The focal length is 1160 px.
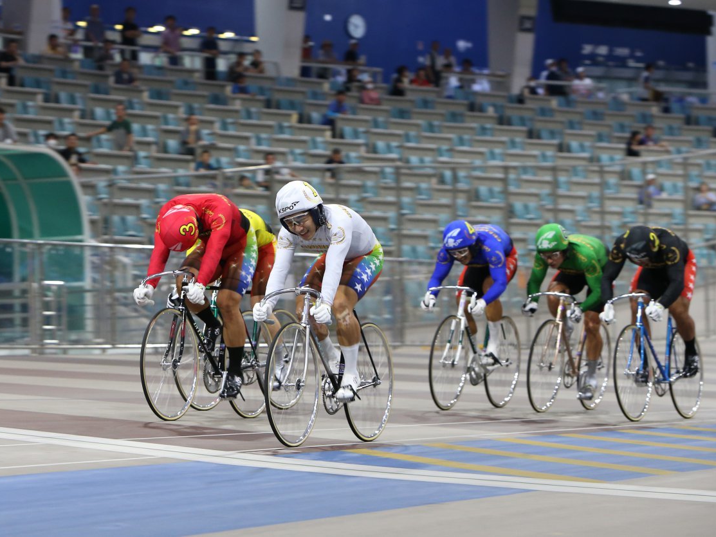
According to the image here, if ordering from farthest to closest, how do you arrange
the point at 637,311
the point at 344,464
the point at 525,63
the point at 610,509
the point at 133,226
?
the point at 525,63 > the point at 133,226 > the point at 637,311 > the point at 344,464 > the point at 610,509

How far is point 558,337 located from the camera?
1068 cm

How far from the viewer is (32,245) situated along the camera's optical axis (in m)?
15.2

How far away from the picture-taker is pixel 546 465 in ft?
24.2

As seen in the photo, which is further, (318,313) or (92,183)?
(92,183)

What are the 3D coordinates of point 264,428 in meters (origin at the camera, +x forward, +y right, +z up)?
(8.78, -0.71, -1.21)

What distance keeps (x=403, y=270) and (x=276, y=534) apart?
13.3 meters

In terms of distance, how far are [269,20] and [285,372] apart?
20.4 meters

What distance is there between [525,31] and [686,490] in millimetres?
26855

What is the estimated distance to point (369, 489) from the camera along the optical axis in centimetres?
621

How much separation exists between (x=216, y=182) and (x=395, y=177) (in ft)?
9.87

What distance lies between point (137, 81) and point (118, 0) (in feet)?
33.2

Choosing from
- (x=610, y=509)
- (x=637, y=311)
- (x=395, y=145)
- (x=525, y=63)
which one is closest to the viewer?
(x=610, y=509)

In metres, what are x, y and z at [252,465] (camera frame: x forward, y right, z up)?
(6.83, -0.62, -1.16)

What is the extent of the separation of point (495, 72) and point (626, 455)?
2405cm

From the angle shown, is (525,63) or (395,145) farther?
(525,63)

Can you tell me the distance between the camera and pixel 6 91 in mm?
19518

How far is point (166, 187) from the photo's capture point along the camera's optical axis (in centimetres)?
1646

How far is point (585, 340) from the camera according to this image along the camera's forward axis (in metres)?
10.9

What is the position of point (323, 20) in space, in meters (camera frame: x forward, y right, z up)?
(35.25, -1.06, 7.53)

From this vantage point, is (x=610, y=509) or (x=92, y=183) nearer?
(x=610, y=509)

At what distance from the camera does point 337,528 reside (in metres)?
5.22

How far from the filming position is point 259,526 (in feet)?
17.2
